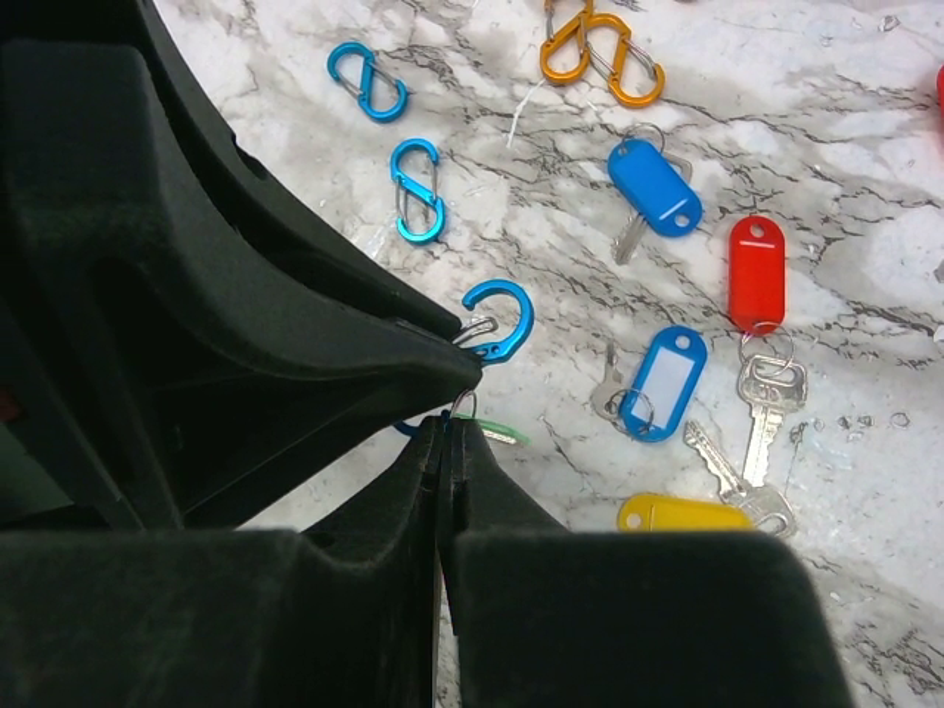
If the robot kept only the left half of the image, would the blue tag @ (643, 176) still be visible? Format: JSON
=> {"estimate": "no"}
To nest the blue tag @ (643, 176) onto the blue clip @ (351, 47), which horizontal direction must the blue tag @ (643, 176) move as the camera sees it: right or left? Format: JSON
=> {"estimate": "left"}
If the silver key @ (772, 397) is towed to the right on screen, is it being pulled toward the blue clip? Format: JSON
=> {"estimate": "no"}
